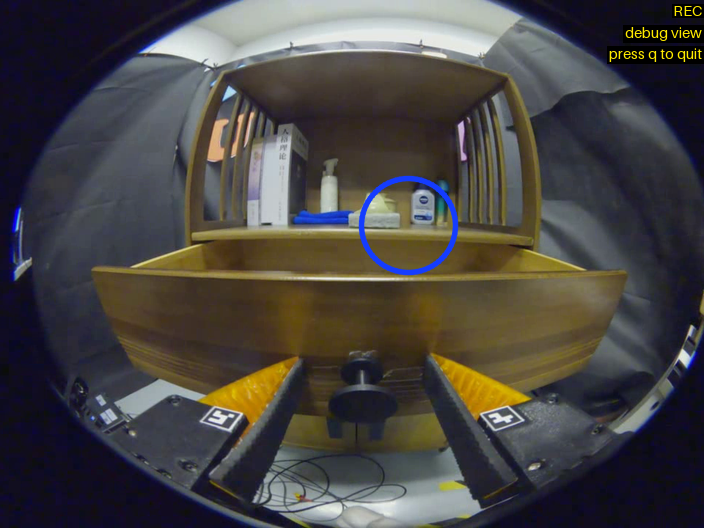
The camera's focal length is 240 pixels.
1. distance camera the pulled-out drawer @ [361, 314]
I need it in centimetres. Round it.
14
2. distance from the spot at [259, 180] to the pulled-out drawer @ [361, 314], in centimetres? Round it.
55
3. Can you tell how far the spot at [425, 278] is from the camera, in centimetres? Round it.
13
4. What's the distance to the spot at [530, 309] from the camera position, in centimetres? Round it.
13
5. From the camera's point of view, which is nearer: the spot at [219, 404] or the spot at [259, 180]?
spot at [219, 404]
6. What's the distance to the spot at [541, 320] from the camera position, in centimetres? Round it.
13
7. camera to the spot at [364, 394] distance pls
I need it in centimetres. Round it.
10
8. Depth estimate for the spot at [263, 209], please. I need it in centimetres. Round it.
56
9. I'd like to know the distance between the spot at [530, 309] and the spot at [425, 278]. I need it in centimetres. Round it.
9
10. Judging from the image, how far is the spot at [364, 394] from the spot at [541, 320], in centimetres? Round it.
15
